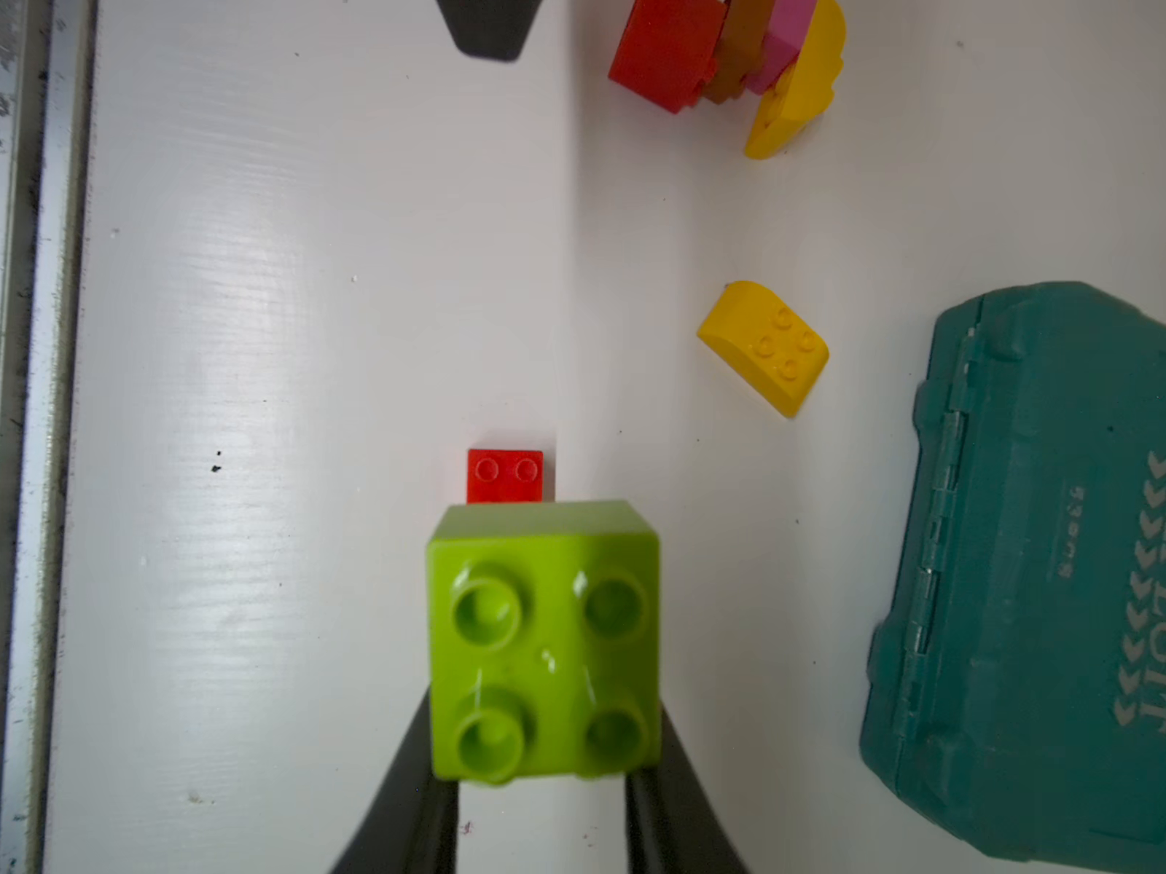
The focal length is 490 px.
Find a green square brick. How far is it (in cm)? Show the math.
Position in the image: (541, 575)
Opposite edges: (429, 645), (658, 639)
Apparent size = √((658 − 429)² + (645 − 639)²) = 229 px
True size ≈ 3.1 cm
Distance from the camera = focal length × true size / apparent size = 490 × 3.1 / 229 = 6.6 cm
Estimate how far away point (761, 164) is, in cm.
25.5
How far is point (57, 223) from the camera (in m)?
0.187
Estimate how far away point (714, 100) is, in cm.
24.9
